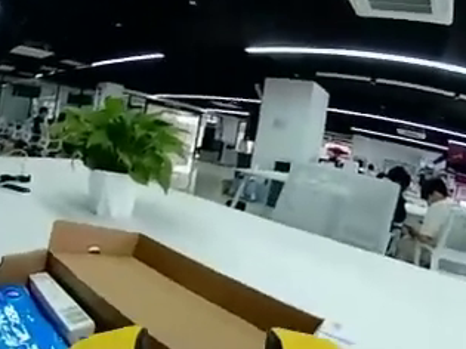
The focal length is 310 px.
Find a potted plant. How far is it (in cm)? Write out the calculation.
Position in the image: (120, 148)
Edges: (89, 168), (169, 122)
Apparent span = √((169 - 89)² + (168 - 122)²) = 92 px
True span ≈ 25.2 cm
Depth = focal length · true span / apparent span = 310 · 25.2 / 92 = 84.9 cm
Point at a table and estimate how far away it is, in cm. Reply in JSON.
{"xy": [409, 318], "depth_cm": 46.8}
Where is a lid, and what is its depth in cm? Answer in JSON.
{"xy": [194, 311], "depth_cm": 32.9}
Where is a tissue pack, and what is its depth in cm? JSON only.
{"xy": [6, 329], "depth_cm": 22.7}
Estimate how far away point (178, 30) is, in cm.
402.6
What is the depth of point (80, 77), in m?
5.214
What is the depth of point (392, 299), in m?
0.552
